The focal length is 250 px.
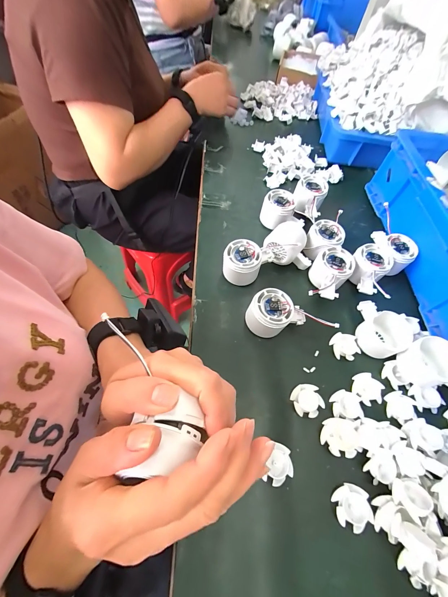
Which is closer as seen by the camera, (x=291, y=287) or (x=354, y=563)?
(x=354, y=563)

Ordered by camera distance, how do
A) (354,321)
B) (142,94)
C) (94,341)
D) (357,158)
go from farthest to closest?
(357,158) → (142,94) → (354,321) → (94,341)

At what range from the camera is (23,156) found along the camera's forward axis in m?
0.956

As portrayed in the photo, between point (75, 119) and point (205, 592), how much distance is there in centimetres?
67.9

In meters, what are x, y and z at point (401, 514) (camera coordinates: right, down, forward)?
(0.188, 0.229, 0.268)

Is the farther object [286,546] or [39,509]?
[286,546]

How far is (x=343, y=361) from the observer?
0.371 meters

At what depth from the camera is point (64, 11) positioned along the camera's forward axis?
0.371 metres

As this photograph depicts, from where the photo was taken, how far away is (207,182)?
1.723ft

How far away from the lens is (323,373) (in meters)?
0.362

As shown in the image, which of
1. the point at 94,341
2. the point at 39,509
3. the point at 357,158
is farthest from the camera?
the point at 357,158

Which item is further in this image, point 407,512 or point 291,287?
point 291,287

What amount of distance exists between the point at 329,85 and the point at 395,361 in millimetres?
649

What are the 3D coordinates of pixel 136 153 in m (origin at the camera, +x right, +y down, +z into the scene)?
(-0.163, -0.271, 0.473)

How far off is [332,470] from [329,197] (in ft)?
1.726

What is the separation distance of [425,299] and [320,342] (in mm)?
198

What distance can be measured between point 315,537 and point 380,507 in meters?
0.080

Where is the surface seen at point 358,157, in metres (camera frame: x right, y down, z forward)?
(0.304, -0.319, 0.572)

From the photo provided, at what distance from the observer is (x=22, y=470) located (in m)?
0.179

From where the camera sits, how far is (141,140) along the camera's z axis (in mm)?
475

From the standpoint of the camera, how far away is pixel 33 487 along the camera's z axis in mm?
182

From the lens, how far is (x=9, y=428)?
0.567 ft

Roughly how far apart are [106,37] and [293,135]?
0.409m
